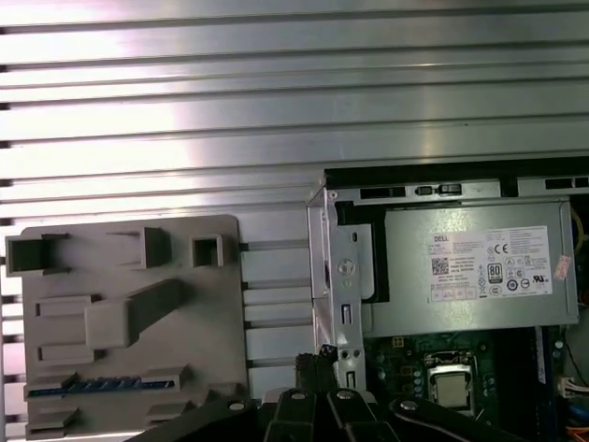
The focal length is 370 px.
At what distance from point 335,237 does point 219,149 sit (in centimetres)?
21.5

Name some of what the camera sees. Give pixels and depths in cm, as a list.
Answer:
- blocky matte grey fixture tray (219, 314): 36.9 cm

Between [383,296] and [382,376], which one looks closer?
[383,296]

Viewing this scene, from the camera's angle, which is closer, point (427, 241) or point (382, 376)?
point (427, 241)

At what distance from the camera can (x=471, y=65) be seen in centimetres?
39.4

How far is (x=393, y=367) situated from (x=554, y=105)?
0.33 metres

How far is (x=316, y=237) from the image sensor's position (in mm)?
371

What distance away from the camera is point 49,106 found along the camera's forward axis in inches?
14.98

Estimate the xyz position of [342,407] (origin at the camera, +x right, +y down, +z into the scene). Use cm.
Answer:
(1.4, 5.3, 10.5)

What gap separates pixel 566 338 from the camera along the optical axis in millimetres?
382

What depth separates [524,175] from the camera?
0.22 meters

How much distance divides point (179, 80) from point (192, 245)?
0.18 m

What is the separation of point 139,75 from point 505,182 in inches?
13.94

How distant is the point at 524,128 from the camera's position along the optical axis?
0.39 metres

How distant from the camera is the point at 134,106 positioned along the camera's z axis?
38.2 centimetres

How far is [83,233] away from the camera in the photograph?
36.9 centimetres

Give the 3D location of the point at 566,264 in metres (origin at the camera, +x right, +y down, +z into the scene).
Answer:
(0.168, 0.027, 0.228)

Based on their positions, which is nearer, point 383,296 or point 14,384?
point 383,296
